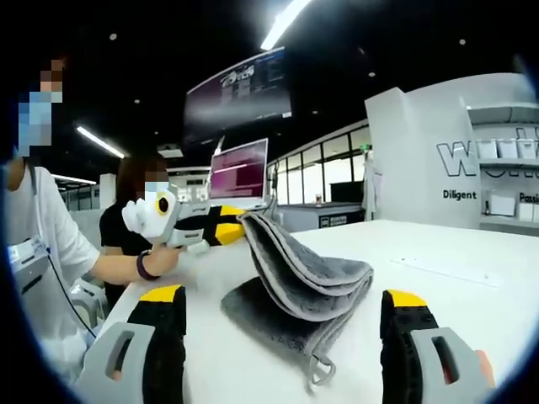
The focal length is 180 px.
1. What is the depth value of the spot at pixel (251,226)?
23.9cm
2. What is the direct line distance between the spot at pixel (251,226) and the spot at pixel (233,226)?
2.7cm
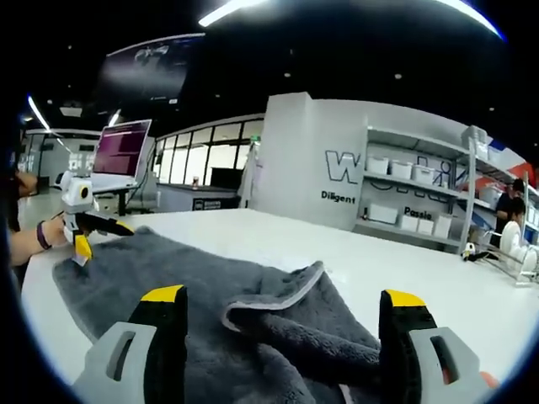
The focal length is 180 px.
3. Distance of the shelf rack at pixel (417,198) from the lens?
202.2cm
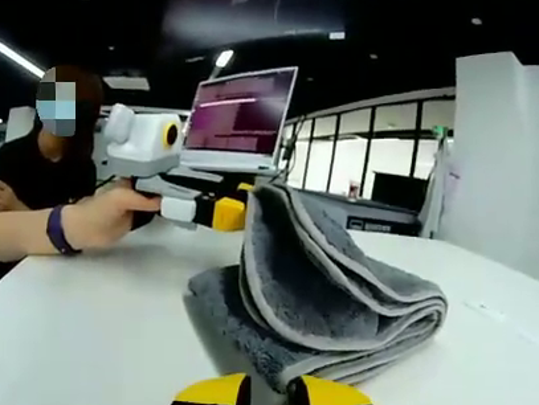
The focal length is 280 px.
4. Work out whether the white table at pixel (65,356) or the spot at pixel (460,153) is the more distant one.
The spot at pixel (460,153)
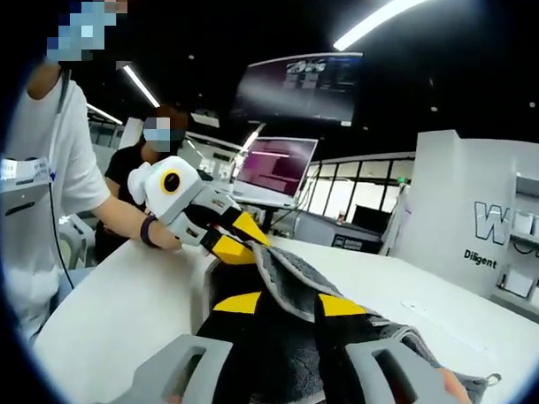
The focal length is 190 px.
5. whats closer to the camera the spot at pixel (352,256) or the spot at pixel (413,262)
The spot at pixel (352,256)
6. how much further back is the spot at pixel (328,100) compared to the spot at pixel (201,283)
31.1cm
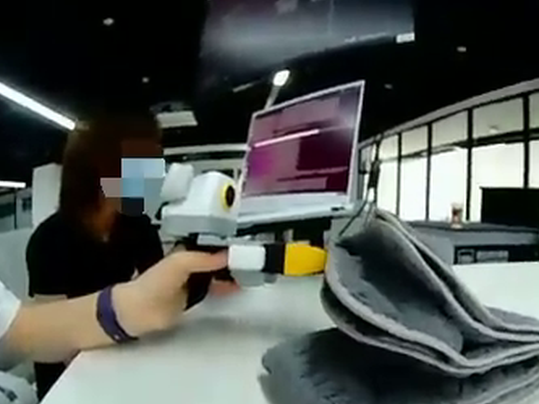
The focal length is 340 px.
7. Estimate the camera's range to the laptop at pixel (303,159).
71.9cm
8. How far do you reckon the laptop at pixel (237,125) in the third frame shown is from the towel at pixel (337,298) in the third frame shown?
59.4cm
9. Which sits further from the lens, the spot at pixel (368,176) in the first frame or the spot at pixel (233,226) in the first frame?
The spot at pixel (368,176) in the first frame
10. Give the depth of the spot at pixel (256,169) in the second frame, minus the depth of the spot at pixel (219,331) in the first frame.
262.9cm
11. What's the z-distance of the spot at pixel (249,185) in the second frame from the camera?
269.5cm
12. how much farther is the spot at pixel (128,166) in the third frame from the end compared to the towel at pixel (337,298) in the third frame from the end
10.5cm
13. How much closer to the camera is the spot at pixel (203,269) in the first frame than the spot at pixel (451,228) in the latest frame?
176.8cm
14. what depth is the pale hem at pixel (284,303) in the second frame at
17.8cm
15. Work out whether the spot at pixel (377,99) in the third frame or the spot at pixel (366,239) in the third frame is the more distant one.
The spot at pixel (377,99) in the third frame
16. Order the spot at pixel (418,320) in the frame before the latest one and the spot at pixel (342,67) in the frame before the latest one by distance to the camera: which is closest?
The spot at pixel (418,320) in the frame before the latest one
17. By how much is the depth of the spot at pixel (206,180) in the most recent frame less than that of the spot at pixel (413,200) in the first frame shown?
170.4cm
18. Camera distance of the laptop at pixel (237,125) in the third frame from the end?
68.3cm
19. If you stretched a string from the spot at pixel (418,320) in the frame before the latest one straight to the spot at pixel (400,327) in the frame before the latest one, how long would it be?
21.6cm
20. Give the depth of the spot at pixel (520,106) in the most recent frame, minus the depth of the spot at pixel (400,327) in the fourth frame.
317.4cm
